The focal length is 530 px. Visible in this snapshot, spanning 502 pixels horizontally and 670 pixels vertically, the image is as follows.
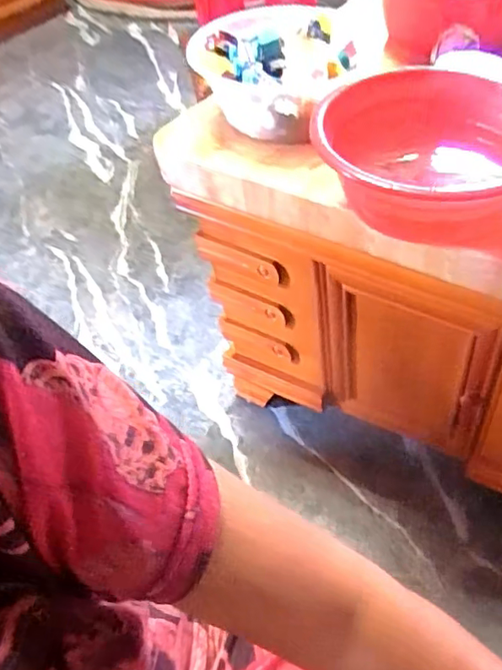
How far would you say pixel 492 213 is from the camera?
0.679 metres

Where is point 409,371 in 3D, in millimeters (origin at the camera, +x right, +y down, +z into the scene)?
(312, 76, 1027)

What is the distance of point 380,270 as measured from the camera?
33.26 inches

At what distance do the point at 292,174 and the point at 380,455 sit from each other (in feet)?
2.020

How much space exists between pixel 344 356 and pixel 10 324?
934 mm

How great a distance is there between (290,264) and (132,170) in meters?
1.467

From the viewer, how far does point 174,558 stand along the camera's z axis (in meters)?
0.214

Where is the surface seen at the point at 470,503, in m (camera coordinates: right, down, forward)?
(0.480, 0.361, 1.056)

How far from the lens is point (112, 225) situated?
2.092 m

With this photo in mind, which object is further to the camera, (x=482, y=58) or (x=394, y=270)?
(x=482, y=58)

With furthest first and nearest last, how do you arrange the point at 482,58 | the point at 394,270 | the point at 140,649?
the point at 482,58, the point at 394,270, the point at 140,649

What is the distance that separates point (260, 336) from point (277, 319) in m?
0.075

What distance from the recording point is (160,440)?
228mm

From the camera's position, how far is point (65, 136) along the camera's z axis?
256.0 centimetres

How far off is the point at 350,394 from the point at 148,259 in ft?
3.313

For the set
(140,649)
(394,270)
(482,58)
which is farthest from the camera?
(482,58)

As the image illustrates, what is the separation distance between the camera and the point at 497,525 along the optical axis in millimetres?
1008

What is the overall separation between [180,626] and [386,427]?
80.5cm

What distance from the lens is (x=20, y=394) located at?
0.189 meters

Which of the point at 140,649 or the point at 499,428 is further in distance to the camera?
the point at 499,428

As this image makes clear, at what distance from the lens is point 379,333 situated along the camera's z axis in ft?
3.298

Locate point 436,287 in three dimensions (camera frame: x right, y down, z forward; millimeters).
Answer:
(272, -59, 789)
